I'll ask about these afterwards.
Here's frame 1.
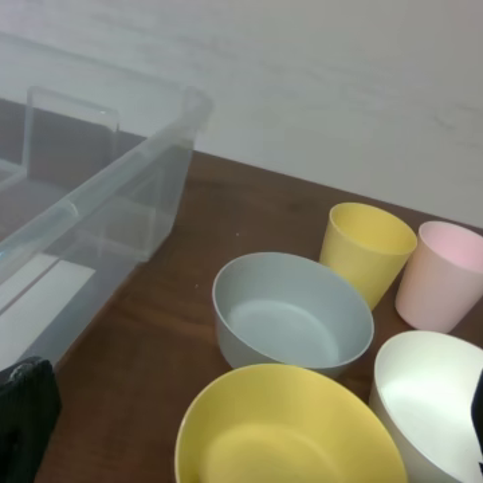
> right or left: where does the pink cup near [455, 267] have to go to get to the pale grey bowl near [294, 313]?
Left
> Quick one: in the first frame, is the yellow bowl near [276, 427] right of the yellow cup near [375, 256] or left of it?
Left
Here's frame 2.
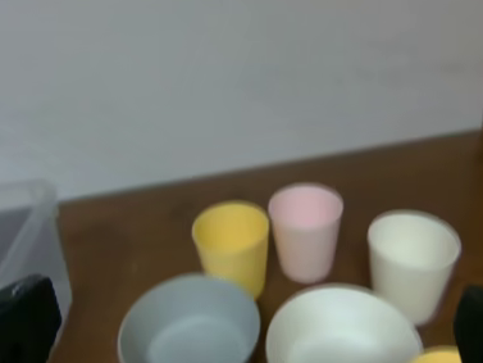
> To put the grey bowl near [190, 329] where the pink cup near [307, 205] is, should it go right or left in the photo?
Right
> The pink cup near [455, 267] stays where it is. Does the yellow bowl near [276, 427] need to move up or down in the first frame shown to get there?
Up
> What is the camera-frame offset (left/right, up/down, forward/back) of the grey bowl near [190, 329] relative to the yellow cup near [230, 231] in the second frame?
Left: 36 millimetres; down: 85 millimetres; back: 48 millimetres
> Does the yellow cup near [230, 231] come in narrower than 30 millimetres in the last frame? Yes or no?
No
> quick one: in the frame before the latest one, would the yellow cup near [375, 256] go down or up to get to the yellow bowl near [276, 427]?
Down
